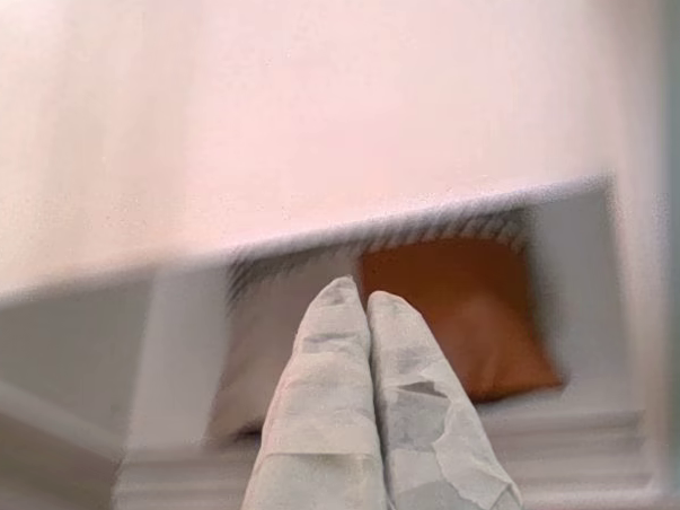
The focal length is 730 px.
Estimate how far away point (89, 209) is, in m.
0.620
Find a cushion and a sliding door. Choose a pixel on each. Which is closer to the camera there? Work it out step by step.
Cushion: at (470, 313), depth: about 81.9 cm
Sliding door: at (352, 91), depth: about 54.6 cm
Depths: 54.6 < 81.9
Answer: sliding door
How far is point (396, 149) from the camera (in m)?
0.506
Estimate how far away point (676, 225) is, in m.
0.356
